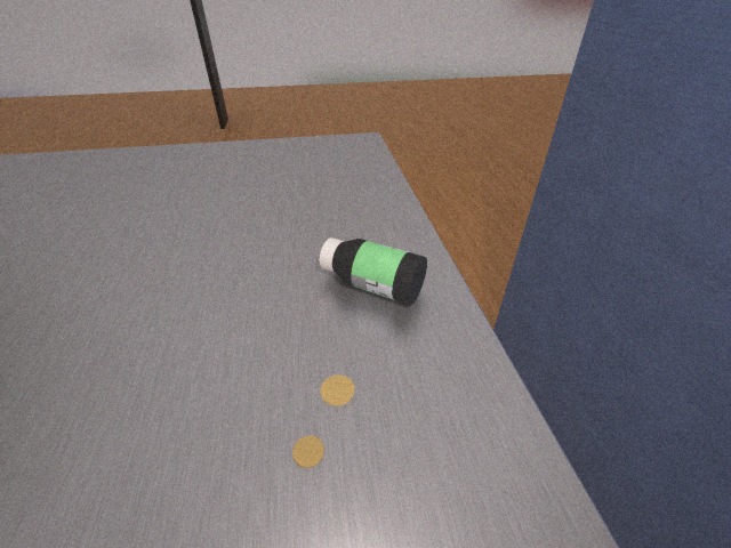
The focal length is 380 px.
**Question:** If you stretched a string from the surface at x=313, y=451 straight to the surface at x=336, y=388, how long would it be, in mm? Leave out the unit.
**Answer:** 45

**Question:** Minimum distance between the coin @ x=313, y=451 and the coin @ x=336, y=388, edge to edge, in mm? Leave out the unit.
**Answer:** 24

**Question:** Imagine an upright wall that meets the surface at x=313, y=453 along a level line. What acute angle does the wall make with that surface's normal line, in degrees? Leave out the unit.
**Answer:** 0

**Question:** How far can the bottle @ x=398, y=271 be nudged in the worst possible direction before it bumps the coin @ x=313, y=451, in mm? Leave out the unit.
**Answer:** 128

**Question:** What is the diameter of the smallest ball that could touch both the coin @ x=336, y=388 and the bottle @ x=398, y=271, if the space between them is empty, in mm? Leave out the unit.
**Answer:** 80

